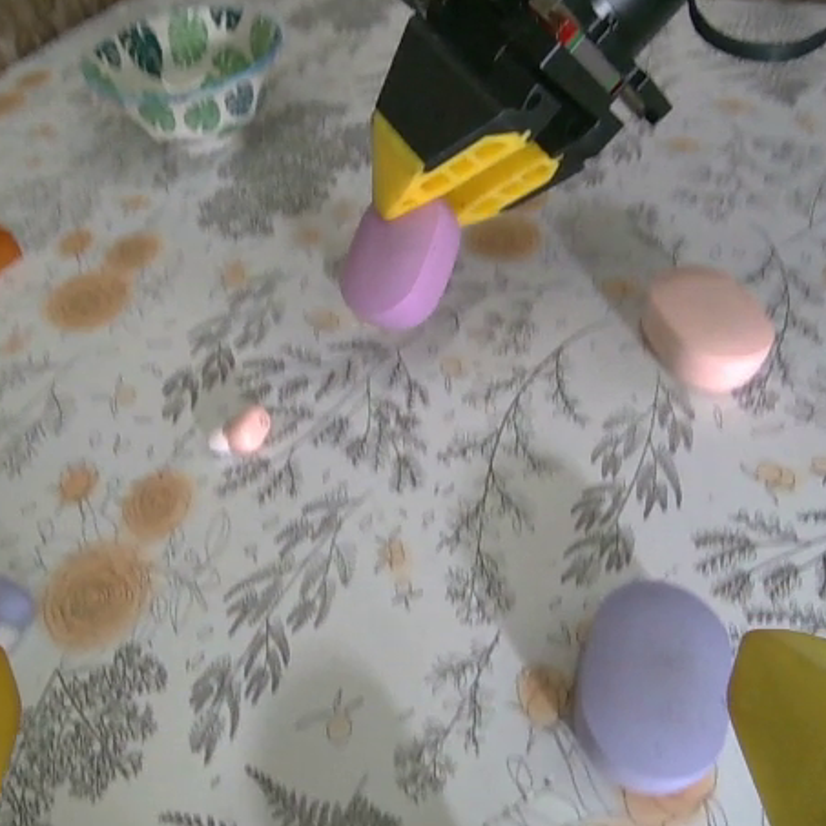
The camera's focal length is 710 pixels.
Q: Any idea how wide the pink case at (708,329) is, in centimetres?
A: Approx. 5.8 cm.
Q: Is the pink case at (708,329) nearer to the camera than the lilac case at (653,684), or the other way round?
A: The lilac case.
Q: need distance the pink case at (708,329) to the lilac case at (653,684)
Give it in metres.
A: Approx. 0.153 m.
